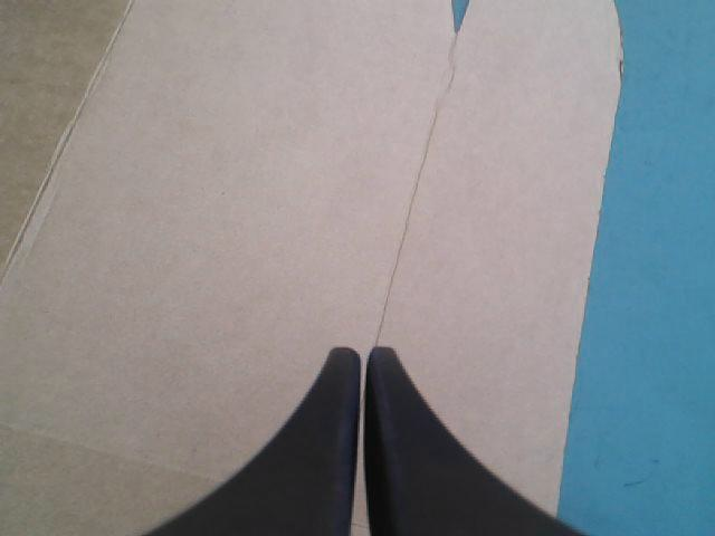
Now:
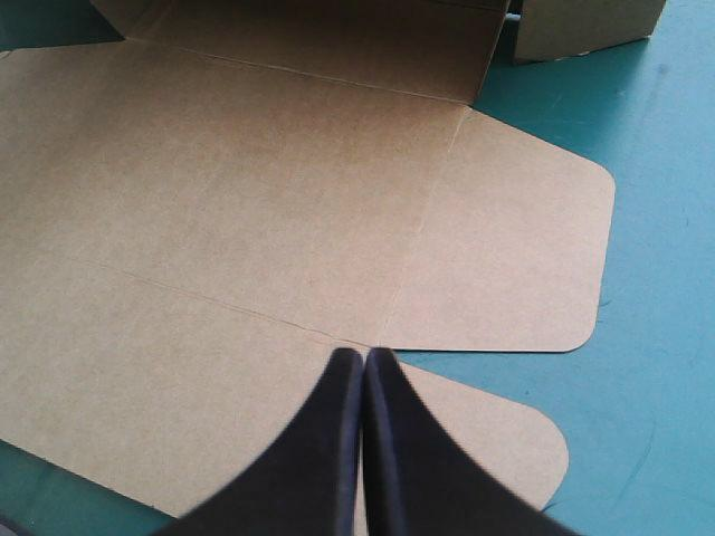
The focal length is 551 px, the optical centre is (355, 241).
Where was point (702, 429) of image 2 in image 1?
[583, 489]
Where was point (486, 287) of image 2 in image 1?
hidden
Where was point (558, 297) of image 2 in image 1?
[447, 367]
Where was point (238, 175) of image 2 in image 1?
[72, 261]
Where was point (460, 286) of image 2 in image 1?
hidden
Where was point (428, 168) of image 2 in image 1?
[299, 222]
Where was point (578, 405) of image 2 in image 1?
hidden
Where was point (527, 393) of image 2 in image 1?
hidden
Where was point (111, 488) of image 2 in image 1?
out of view
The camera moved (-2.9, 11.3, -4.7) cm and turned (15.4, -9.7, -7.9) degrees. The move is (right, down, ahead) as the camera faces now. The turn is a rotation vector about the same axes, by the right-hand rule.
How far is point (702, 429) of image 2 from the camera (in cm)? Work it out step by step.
Match in image 1: (583, 489)
Lens distortion: small
With the camera's turn undone = (583, 489) rotated by (-15.4, 9.7, 7.9) degrees = (703, 785)
Parallax in y = 785 - 429 = 356 px
Pixels from centre = 785 - 241 = 544 px
Depth = (focal length * move down - pixels from centre * move ahead) / parallax = (551 * 11.3 - 544 * (-4.7)) / 356 = (6226.3 - (-2556.8)) / 356 = 8783.1 / 356 = 24.7 cm
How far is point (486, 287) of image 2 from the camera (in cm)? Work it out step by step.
Match in image 1: hidden, so can't triangulate
Depth: about 29.1 cm
